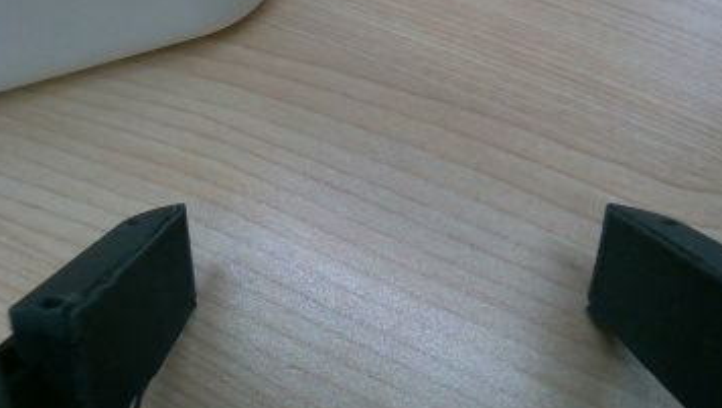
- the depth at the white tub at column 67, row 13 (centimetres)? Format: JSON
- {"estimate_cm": 10.7}
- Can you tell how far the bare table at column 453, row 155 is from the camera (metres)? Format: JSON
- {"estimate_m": 0.119}
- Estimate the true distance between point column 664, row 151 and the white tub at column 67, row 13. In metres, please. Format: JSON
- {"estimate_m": 0.160}
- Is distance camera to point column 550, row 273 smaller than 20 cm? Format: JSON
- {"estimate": true}
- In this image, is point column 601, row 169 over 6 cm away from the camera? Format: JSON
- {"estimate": true}
